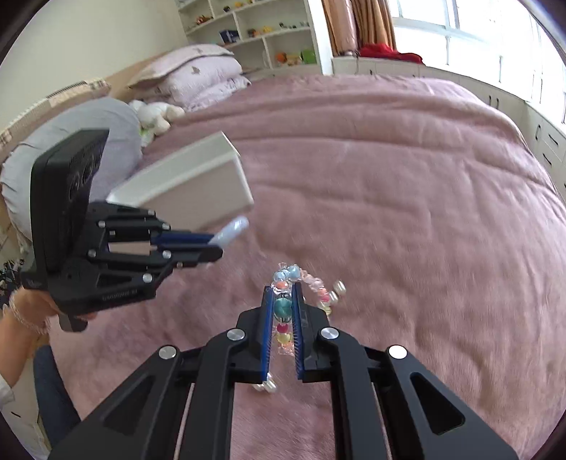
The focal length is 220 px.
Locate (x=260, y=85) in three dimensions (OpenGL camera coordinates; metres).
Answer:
(-0.143, 0.913, -1.177)

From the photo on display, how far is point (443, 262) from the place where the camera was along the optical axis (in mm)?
208

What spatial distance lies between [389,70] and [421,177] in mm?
1548

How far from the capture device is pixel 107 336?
0.223 meters

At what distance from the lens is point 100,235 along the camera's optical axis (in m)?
0.133

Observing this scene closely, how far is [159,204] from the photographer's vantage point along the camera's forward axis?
283 millimetres

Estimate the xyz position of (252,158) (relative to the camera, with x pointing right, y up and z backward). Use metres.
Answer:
(-0.068, 0.158, -0.470)

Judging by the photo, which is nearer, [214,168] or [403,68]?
[214,168]

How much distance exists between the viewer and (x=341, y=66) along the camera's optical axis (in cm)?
135.0

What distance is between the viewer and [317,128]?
19.37 inches

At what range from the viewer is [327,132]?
18.65 inches

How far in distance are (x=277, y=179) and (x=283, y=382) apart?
322 mm

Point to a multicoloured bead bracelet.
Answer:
[283, 308]

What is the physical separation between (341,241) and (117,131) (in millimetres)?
761

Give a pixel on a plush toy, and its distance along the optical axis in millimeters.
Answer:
(155, 115), 856 millimeters

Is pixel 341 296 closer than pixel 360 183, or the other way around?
pixel 341 296

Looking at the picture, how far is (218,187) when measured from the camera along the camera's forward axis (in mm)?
312

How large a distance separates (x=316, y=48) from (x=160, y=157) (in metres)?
1.212
